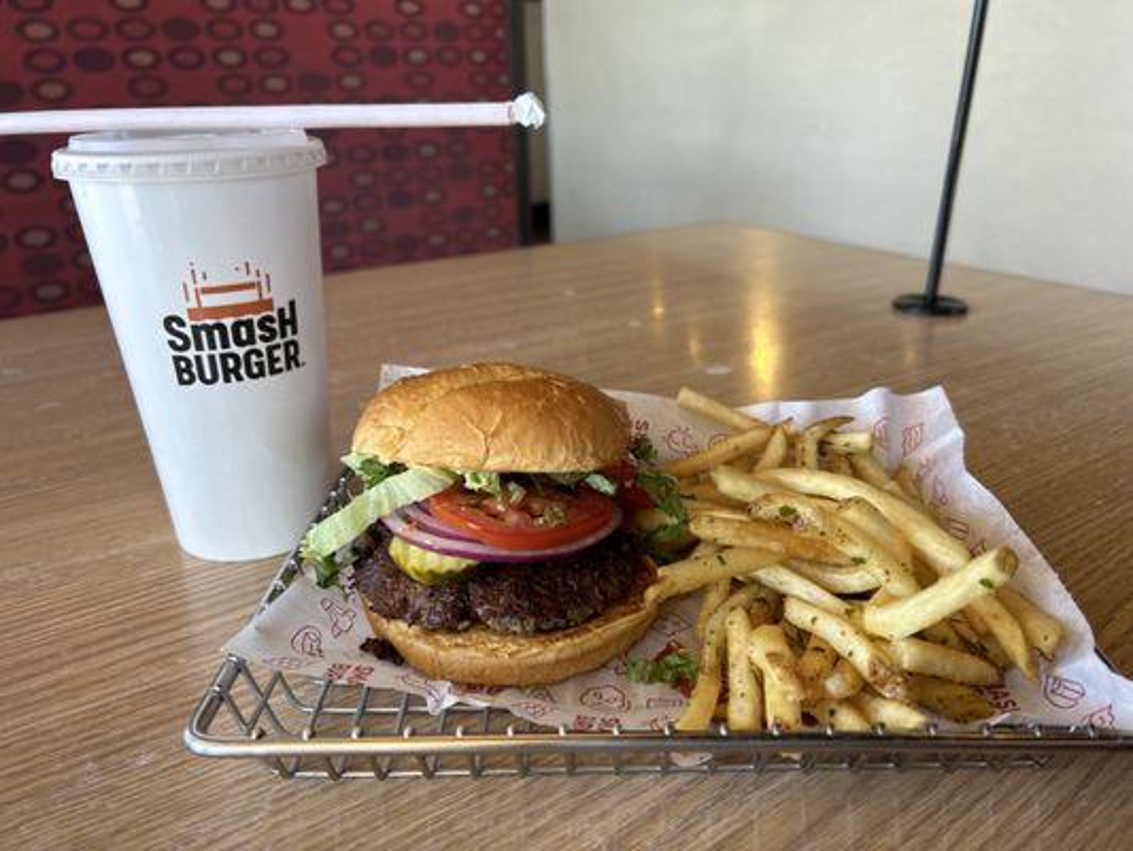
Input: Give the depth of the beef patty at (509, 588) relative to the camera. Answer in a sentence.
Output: The picture puts the beef patty at (509, 588) at a depth of 40.3 cm.
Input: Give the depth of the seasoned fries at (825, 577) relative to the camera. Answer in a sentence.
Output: The picture puts the seasoned fries at (825, 577) at a depth of 40.5 cm.
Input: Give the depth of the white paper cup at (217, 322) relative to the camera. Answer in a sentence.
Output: The picture puts the white paper cup at (217, 322) at a depth of 41.7 cm.
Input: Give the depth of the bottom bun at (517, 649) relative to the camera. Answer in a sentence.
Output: The picture puts the bottom bun at (517, 649) at a depth of 39.0 cm.
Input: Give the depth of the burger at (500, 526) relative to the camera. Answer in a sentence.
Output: The picture puts the burger at (500, 526) at a depth of 40.5 cm.
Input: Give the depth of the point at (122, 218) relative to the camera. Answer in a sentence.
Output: The picture puts the point at (122, 218) at a depth of 40.1 cm.
